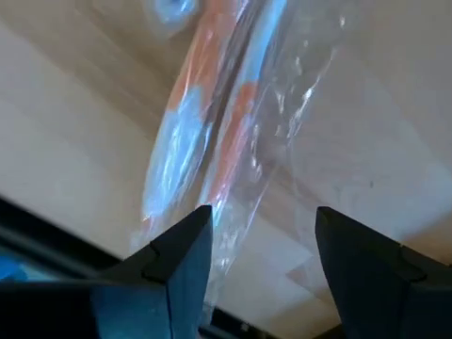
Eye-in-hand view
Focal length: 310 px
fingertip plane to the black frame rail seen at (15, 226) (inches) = 0.8
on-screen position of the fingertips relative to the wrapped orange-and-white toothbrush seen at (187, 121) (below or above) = below
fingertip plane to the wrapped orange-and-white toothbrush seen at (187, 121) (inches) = 0.3
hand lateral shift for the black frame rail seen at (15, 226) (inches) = 4.3 to the left
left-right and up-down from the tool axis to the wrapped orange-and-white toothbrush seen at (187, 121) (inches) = 1.1 to the left; 1.3 up
